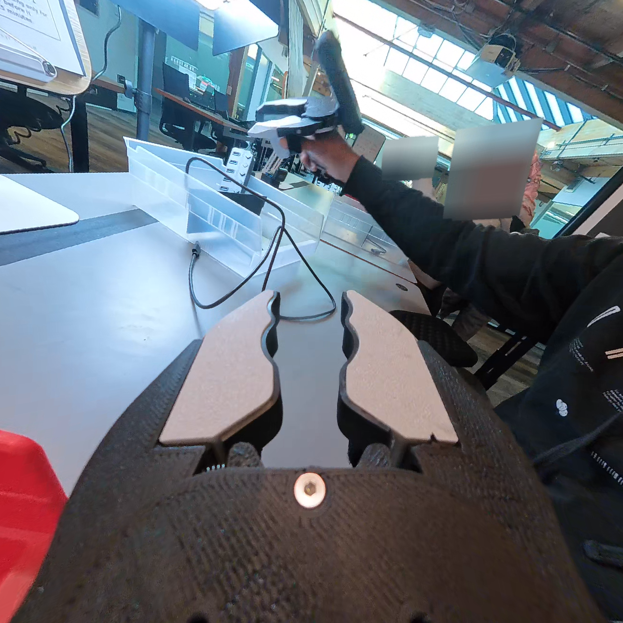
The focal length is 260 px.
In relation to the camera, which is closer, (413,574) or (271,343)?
(413,574)

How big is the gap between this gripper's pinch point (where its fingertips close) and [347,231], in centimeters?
71.8

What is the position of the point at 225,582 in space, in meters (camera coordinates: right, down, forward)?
(-0.013, 0.041, 0.039)

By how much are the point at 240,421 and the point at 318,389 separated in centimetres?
22.7

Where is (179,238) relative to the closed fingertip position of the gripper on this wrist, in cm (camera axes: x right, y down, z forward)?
(-21.8, -11.2, 28.9)

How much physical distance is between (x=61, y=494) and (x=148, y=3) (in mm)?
805

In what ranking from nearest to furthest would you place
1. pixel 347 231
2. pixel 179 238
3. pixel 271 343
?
1. pixel 271 343
2. pixel 179 238
3. pixel 347 231

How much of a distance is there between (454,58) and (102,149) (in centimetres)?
575.5

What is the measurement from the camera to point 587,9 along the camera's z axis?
3.084 metres

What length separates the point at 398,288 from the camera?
0.663 meters

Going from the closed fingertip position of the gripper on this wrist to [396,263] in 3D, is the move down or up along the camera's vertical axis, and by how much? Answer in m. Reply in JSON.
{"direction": "up", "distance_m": 0.148}

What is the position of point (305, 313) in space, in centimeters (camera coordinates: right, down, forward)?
(-1.0, 0.3, 39.9)

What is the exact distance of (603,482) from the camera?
24.3cm

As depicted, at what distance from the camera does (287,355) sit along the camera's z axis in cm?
30.8

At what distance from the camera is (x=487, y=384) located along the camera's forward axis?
0.823m

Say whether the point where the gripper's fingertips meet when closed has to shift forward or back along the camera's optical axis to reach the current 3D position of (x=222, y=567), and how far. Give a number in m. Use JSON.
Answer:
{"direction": "back", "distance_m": 0.104}

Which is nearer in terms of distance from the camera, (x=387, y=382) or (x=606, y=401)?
(x=387, y=382)

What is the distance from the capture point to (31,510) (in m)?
0.090

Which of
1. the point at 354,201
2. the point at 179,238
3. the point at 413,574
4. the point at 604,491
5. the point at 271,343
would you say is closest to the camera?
the point at 413,574

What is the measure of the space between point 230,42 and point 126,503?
0.767 metres

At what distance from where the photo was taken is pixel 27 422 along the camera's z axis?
0.166 metres

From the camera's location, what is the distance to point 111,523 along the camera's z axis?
1.91 inches

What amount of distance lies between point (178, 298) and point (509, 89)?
7022 mm

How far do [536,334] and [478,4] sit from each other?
551.0 cm

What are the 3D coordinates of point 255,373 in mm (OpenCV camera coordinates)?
(-17, 19, 80)

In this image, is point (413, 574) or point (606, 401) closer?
point (413, 574)

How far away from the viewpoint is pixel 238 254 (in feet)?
1.302
